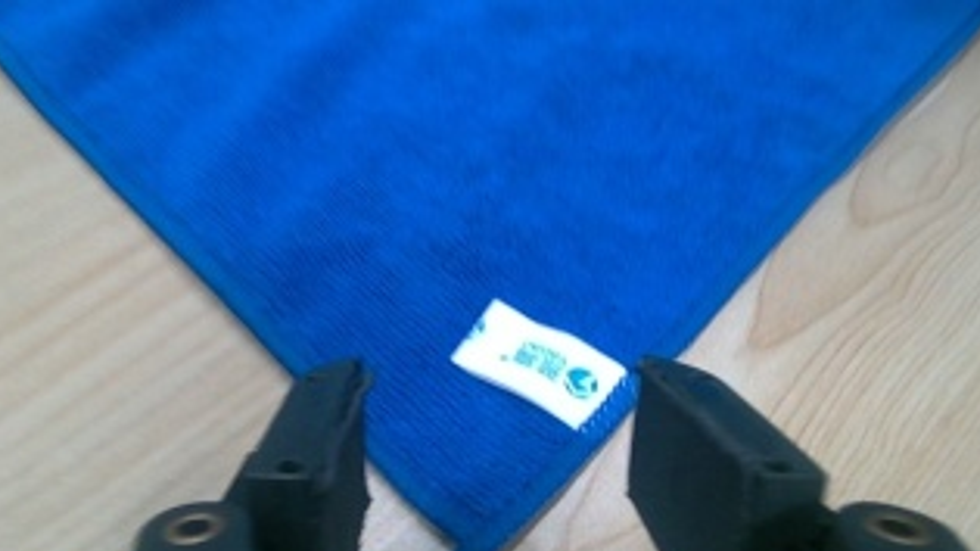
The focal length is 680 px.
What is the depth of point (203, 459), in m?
0.149
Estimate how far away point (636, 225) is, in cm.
18.1
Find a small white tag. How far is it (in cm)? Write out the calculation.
Pixel: (518, 353)
Endpoints: (474, 329), (605, 399)
Span in pixels = sqrt((605 - 474)^2 + (399 - 329)^2) = 149 px
Actual span ≈ 3.5 cm
Depth = focal length * actual span / span in pixels = 680 * 3.5 / 149 = 16.0 cm
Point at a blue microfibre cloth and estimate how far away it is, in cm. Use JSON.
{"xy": [393, 163], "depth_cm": 19.3}
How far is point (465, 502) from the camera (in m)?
0.142
